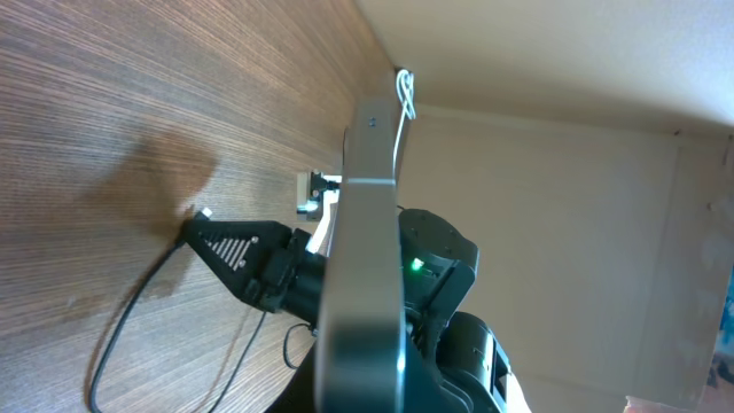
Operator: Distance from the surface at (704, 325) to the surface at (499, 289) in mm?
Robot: 439 millimetres.
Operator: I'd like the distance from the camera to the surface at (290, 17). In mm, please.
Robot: 397 millimetres.
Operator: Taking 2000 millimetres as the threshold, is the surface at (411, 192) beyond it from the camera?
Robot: No.
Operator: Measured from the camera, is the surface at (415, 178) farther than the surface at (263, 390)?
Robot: Yes.
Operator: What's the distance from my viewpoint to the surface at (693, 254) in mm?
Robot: 831 millimetres.
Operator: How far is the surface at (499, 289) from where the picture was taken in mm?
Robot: 949 millimetres.
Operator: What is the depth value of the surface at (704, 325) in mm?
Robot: 823 millimetres.
